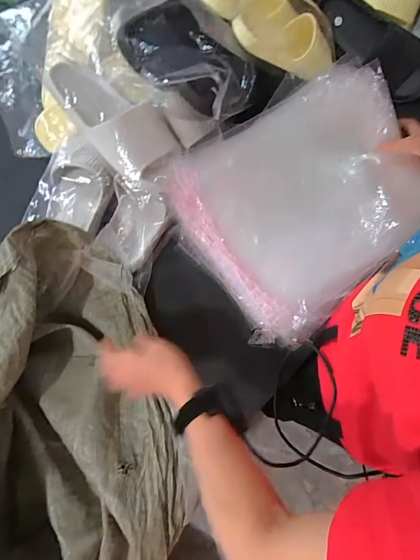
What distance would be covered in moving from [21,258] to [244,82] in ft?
1.509

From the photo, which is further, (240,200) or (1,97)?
(1,97)

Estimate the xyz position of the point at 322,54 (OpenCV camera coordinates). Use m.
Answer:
(0.213, -0.420, 0.593)

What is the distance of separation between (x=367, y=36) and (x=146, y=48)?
1.386 ft

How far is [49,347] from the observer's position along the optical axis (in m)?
0.558

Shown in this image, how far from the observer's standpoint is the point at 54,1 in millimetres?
589

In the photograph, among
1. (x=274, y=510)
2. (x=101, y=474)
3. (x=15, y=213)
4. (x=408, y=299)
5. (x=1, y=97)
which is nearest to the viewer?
(x=408, y=299)

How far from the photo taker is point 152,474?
19.59 inches

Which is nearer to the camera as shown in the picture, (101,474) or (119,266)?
(101,474)

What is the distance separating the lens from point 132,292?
0.569 meters

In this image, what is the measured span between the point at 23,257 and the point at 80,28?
1.332 ft

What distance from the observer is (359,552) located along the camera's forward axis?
161mm

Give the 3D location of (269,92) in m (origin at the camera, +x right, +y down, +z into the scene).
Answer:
(0.112, -0.341, 0.590)

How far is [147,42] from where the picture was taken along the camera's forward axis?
53.5 centimetres

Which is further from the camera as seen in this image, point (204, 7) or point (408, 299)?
point (204, 7)

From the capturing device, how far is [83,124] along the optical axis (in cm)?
57.1

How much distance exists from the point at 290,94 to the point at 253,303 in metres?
0.374

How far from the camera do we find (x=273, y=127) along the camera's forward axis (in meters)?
0.564

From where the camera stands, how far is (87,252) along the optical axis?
57.2cm

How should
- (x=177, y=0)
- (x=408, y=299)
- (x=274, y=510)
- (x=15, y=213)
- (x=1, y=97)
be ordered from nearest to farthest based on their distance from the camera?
(x=408, y=299) < (x=274, y=510) < (x=177, y=0) < (x=1, y=97) < (x=15, y=213)

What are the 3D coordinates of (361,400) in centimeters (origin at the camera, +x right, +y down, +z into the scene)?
(15.5, 12.2, 31.6)

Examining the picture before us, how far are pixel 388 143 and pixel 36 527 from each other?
2.891 ft

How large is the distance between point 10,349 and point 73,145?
0.341 metres
